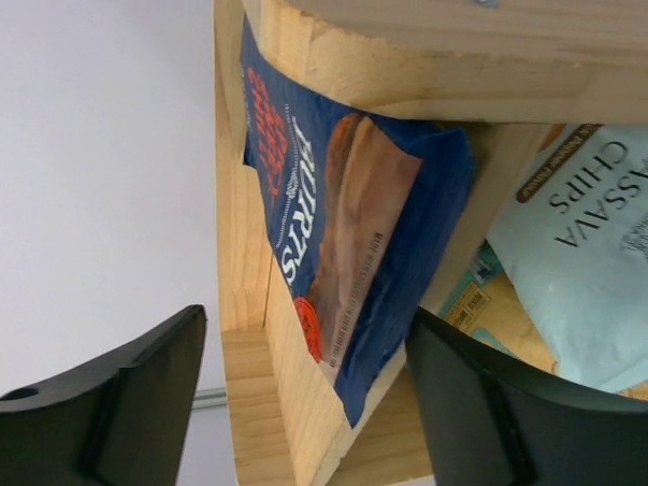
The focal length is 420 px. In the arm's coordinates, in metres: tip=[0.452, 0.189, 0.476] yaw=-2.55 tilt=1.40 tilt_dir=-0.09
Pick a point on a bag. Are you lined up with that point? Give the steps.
Bag: at (364, 190)
Going straight down, the gripper lands at: (333, 315)
Error right in the image: about 0.032 m
Error up in the image: about 0.045 m
Image right, in the arm's axes = (cos(yaw), sin(yaw)) = (cos(-2.55), sin(-2.55)) = (-0.830, -0.558)
Image up, in the arm's axes = (-sin(yaw), cos(yaw)) = (0.558, -0.830)
Move = error right * image right + error up * image up = 0.032 * (-0.830, -0.558) + 0.045 * (0.558, -0.830) = (-0.001, -0.055) m
Goal = tip + move = (0.452, 0.189) + (-0.001, -0.055) = (0.451, 0.134) m
Distance to move = sqrt((-0.001)^2 + (-0.055)^2) = 0.055 m
Lined up (within 0.02 m)? 0.055 >= 0.02, so no
